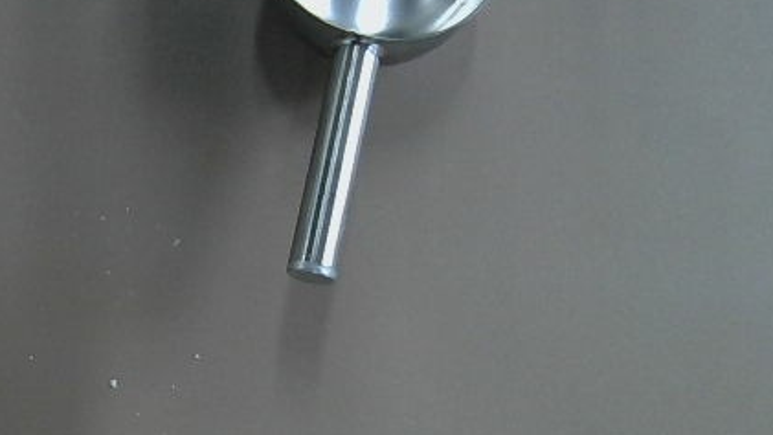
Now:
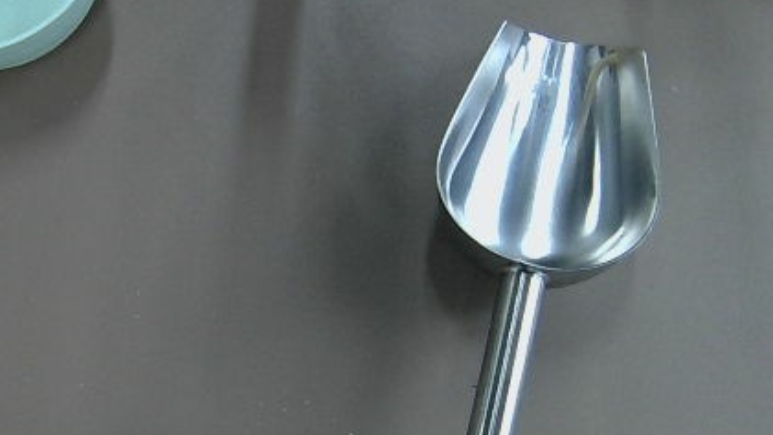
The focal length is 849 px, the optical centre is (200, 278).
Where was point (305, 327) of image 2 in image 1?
[122, 124]
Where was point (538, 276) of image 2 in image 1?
[373, 48]
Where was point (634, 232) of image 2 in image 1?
out of view
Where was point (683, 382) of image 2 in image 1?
[520, 165]
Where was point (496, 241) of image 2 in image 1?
[328, 11]
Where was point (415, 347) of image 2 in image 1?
[244, 141]
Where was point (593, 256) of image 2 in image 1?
[433, 27]
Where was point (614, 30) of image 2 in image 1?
out of view
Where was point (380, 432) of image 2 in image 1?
[209, 235]
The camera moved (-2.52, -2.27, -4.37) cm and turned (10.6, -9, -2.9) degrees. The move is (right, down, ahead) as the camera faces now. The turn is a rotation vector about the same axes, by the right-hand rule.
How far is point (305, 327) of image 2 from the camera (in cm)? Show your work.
Match in image 1: (122, 124)
Lens distortion: small
Without the rotation = (122, 124) rotated by (-10.6, 9, 2.9) degrees = (260, 283)
Parallax in x = 260 - 305 = -45 px
Pixels from centre = 260 - 200 = 60 px
Depth = (focal length · move right - pixels from centre · move ahead) / parallax = (849 · (-2.52) - 60 · (-4.37)) / (-45) = (-2139.48 - (-262.2)) / (-45) = -1877.28 / (-45) = 41.7 cm
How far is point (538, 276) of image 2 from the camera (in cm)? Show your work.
Match in image 1: (373, 48)
Lens distortion: small
Without the rotation = (373, 48) rotated by (-10.6, 9, 2.9) degrees = (518, 216)
Parallax in y = 216 - 276 = -60 px
Pixels from centre = 216 - 278 = -62 px
Depth = (focal length · move down - pixels from centre · move ahead) / parallax = (849 · (-2.27) - (-62) · (-4.37)) / (-60) = (-1927.23 - 270.94) / (-60) = -2198.17 / (-60) = 36.6 cm
